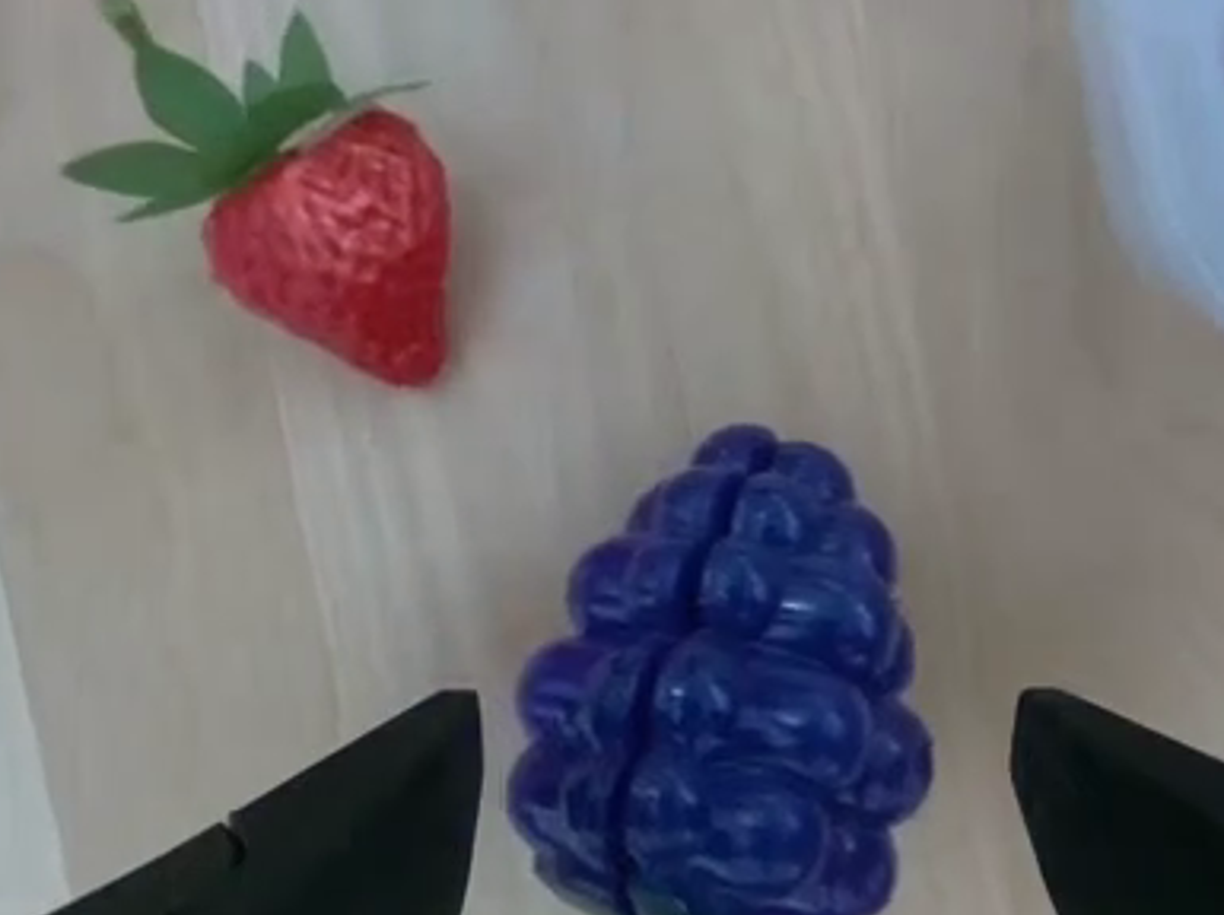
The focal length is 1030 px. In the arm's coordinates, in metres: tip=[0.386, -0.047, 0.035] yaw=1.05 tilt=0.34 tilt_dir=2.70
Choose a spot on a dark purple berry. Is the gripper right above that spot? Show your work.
Dark purple berry: pixel (720, 700)
Going straight down, the gripper lands at: (758, 744)
Error right in the picture ≈ -0.004 m
Error up in the picture ≈ 0.005 m
Picture right, in the arm's axes = (cos(yaw), sin(yaw)) = (cos(1.05), sin(1.05)) = (0.498, 0.867)
Picture up, in the arm's axes = (-sin(yaw), cos(yaw)) = (-0.867, 0.498)
Move = error right * picture right + error up * picture up = -0.004 * (0.498, 0.867) + 0.005 * (-0.867, 0.498) = (-0.006, -0.001) m
Target = tip + move = (0.386, -0.047) + (-0.006, -0.001) = (0.380, -0.048) m
Length of the move = sqrt((-0.006)^2 + (-0.001)^2) = 0.006 m
Lined up (within 0.02 m)? 0.006 < 0.02, so yes
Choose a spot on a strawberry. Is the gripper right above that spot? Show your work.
Strawberry: pixel (329, 230)
Going straight down, the gripper lands at: (758, 744)
Error right in the picture ≈ -0.049 m
Error up in the picture ≈ 0.058 m
Picture right, in the arm's axes = (cos(yaw), sin(yaw)) = (cos(1.05), sin(1.05)) = (0.498, 0.867)
Picture up, in the arm's axes = (-sin(yaw), cos(yaw)) = (-0.867, 0.498)
Move = error right * picture right + error up * picture up = -0.049 * (0.498, 0.867) + 0.058 * (-0.867, 0.498) = (-0.075, -0.014) m
Target = tip + move = (0.386, -0.047) + (-0.075, -0.014) = (0.311, -0.061) m
Length of the move = sqrt((-0.075)^2 + (-0.014)^2) = 0.076 m
Lined up (within 0.02 m)? 0.076 >= 0.02, so no
